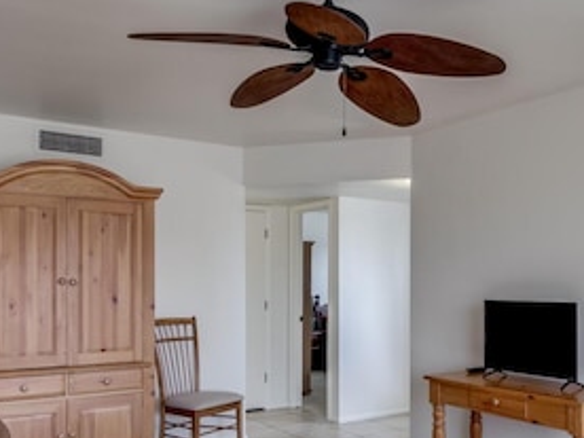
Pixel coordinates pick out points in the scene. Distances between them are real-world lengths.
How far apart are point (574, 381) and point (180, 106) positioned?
297 cm

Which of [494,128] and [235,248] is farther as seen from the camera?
[235,248]

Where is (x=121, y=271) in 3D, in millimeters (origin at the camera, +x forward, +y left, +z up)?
(4837, 1088, -367)

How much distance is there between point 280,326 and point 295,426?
1154 millimetres

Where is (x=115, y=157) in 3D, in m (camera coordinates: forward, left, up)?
(5.48, 1.25, 0.43)

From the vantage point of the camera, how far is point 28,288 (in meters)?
4.61

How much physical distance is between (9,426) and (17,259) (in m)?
1.01

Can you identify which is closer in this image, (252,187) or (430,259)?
(430,259)

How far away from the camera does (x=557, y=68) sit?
343cm

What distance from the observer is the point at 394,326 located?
662cm

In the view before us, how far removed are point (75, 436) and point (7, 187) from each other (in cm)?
160

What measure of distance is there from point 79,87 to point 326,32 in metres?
2.48

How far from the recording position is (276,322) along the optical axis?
23.2 feet

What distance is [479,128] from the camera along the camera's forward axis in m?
4.51

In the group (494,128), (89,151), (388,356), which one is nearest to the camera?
(494,128)

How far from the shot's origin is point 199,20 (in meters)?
3.14

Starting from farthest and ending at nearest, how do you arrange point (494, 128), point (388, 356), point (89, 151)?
point (388, 356) → point (89, 151) → point (494, 128)

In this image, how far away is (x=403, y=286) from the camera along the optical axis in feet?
22.0

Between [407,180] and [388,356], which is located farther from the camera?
[388,356]

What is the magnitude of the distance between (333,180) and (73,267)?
1977mm

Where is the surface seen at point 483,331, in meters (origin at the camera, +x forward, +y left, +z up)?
(4.36, -1.27, -0.75)

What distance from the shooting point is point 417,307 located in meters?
5.04

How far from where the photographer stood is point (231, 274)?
5.82m
